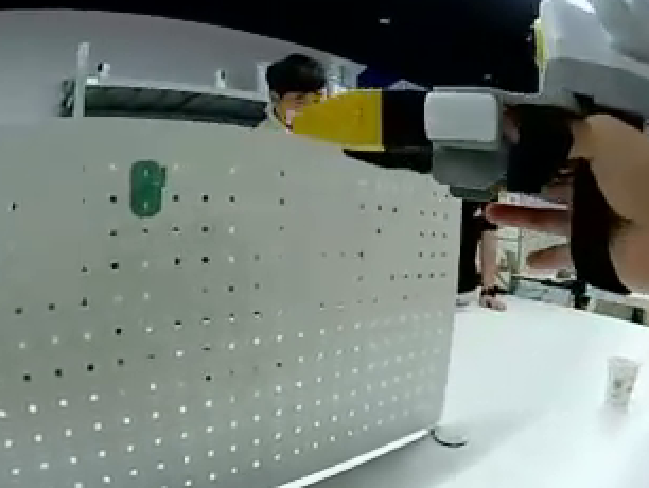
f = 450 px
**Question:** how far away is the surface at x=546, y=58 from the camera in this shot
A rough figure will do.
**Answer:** Approximately 0.18 m.

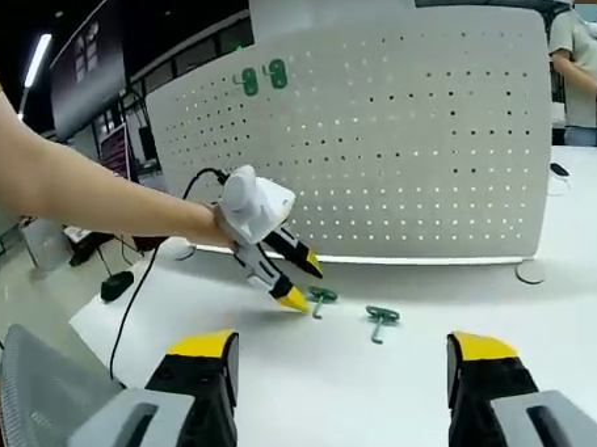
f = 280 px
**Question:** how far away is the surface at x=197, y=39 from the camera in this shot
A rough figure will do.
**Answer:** Approximately 3.51 m.

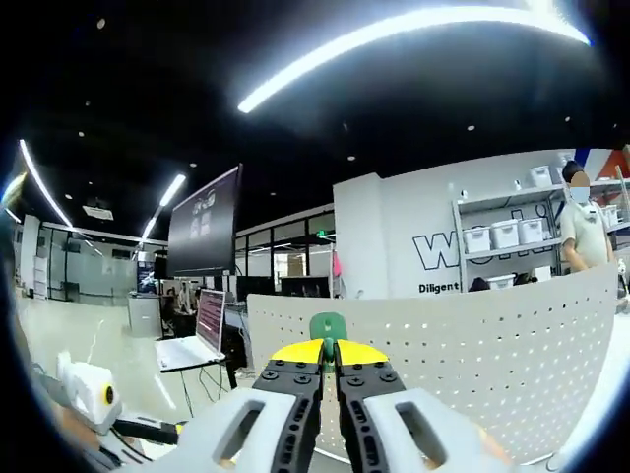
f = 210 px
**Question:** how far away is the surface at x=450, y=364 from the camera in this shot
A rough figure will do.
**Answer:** Approximately 0.20 m.

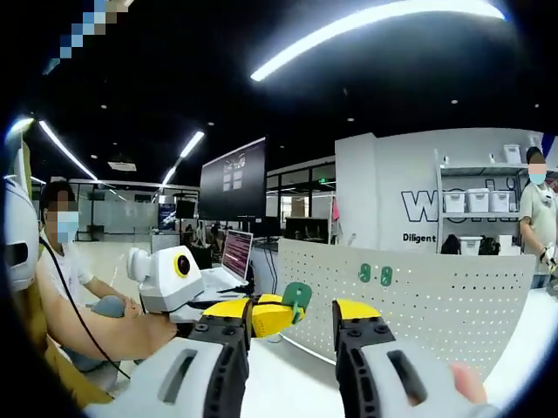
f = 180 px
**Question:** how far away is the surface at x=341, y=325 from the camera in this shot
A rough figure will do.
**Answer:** Approximately 0.08 m.

